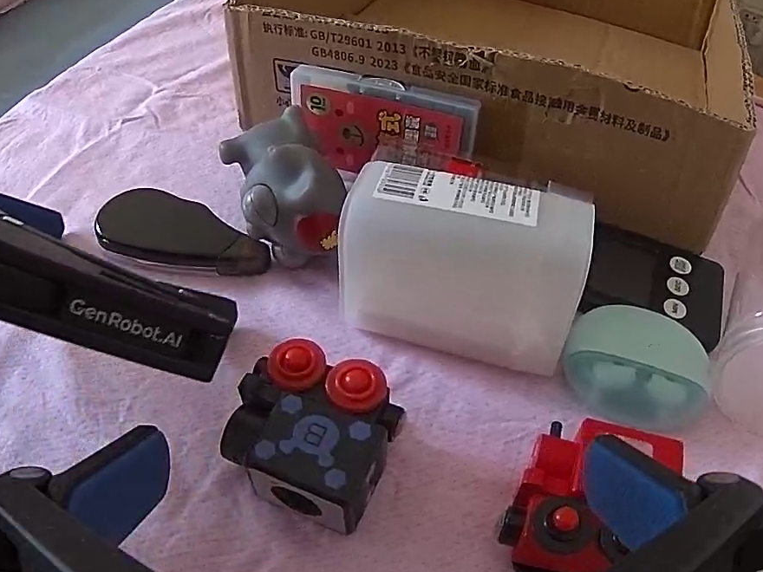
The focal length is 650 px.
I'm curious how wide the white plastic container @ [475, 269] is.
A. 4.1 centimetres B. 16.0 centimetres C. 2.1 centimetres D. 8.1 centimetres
D
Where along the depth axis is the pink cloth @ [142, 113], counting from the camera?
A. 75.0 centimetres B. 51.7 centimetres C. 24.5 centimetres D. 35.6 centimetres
D
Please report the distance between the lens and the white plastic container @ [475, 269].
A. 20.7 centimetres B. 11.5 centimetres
A
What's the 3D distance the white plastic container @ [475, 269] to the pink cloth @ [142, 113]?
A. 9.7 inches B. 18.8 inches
A
